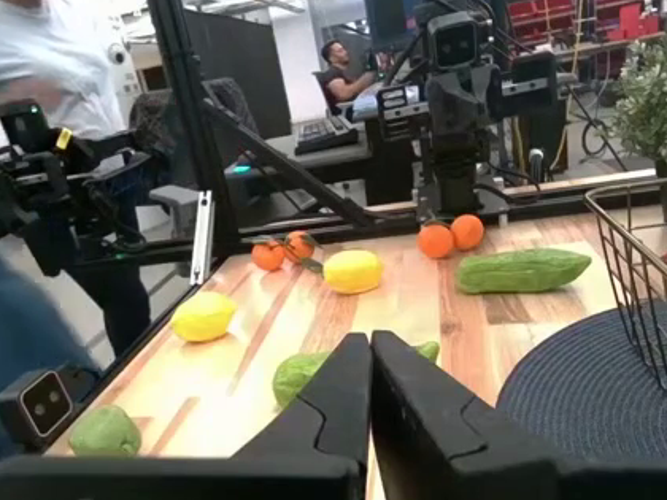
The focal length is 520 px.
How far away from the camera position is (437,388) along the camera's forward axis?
7.8 centimetres

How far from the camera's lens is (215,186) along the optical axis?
2.447 feet

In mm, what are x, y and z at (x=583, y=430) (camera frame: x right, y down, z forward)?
(149, 108, 305)

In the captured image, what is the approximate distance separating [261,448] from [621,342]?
389 millimetres

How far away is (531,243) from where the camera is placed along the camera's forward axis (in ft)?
1.889

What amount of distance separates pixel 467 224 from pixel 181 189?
415mm

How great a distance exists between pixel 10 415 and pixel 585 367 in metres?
0.451

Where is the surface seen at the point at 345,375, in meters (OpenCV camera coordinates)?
(0.002, 0.020, 0.082)

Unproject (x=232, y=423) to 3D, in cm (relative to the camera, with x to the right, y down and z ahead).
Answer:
(-7.4, 12.7, 37.2)

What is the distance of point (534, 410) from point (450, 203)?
0.384m

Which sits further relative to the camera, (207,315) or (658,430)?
(207,315)

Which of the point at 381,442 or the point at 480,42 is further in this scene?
the point at 480,42

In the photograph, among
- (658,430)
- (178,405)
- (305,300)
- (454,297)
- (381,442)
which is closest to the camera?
(381,442)

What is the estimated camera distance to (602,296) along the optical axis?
0.445 metres

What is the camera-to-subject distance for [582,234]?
573mm

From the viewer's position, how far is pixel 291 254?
2.184 feet

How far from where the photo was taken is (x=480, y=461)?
0.187 ft

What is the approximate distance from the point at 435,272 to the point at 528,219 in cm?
18.5

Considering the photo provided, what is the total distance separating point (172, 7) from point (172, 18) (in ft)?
0.045

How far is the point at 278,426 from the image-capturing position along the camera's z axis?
65 mm

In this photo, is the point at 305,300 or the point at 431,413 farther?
the point at 305,300

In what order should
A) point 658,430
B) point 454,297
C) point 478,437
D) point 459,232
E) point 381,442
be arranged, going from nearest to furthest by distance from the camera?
point 478,437 → point 381,442 → point 658,430 → point 454,297 → point 459,232

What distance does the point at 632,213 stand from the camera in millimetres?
616
